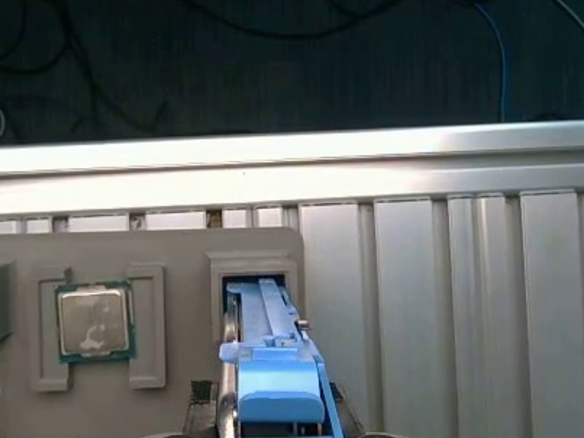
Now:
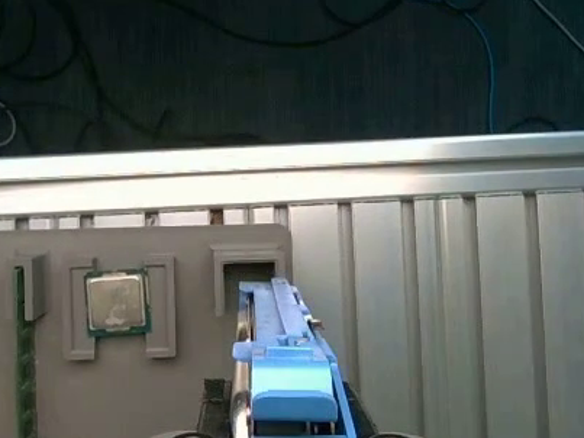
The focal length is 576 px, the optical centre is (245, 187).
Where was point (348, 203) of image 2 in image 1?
[370, 203]
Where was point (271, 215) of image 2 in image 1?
[279, 217]
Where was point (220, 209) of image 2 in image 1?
[219, 210]
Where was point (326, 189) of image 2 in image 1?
[344, 186]
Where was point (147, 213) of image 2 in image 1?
[131, 215]
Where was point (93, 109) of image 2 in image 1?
[86, 104]
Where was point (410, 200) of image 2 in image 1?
[443, 199]
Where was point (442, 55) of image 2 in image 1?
[452, 48]
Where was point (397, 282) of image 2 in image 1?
[428, 295]
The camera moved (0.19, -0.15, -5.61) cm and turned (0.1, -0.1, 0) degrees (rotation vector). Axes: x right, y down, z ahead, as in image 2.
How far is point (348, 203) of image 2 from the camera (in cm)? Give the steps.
Same point in image 1: (370, 203)
Lens distortion: small
Corrected for the turn = (370, 203) rotated by (-0.1, 0.1, 0) degrees = (371, 204)
Shift in x = 371 − 348 = 23 px
Pixels from centre = 371 − 245 = 126 px
Depth = (focal length × move right − pixels from centre × move ahead) ÷ shift = (576 × 0.19 − 126 × (-5.61)) ÷ 23 = (109.44 − (-706.86)) ÷ 23 = 816.3 ÷ 23 = 35.5 cm
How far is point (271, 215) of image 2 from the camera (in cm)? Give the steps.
Same point in image 1: (279, 217)
Lens distortion: small
Corrected for the turn = (279, 217) rotated by (-0.1, 0.1, 0) degrees = (280, 218)
Shift in x = 280 − 271 = 9 px, too small to triangulate
Depth by eye ≈ 35.7 cm
